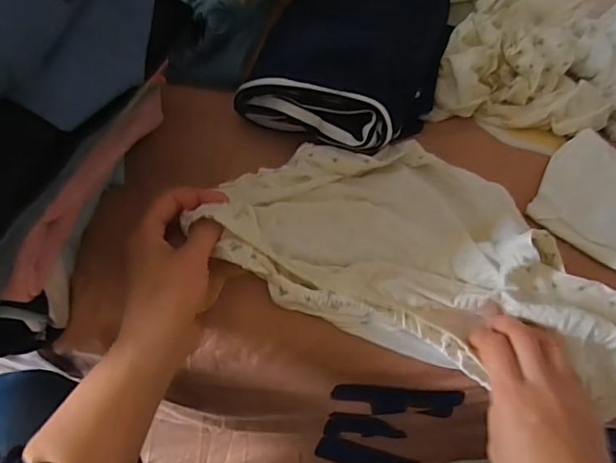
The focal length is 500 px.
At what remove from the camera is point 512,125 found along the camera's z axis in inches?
19.25

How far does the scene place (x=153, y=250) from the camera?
13.60 inches

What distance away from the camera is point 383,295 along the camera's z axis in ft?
1.266

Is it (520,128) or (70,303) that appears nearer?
(70,303)

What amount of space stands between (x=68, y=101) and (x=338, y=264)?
220 millimetres

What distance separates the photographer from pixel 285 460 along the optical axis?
56.6cm

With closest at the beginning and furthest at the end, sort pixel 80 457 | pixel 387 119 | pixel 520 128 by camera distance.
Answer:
pixel 80 457 → pixel 387 119 → pixel 520 128

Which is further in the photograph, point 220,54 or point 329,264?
point 220,54

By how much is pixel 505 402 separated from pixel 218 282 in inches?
8.88

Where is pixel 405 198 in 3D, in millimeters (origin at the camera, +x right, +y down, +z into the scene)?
(82, -27, 419)

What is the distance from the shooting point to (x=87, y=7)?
29.4 centimetres

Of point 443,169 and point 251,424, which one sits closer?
point 443,169

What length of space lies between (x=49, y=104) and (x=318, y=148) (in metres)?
0.228

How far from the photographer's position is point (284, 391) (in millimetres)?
429

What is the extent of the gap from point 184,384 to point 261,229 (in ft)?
0.518

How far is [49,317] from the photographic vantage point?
0.366 m

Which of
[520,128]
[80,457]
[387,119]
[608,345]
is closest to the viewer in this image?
[80,457]

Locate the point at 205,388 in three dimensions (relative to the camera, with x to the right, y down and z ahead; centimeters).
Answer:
(-9.1, 14.0, 43.6)

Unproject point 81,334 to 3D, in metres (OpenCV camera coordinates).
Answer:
(-0.182, 0.083, 0.394)

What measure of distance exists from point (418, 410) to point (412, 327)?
111mm

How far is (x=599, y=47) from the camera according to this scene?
0.489 metres

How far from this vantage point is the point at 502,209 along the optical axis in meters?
0.417

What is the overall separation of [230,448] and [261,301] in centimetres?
27.5
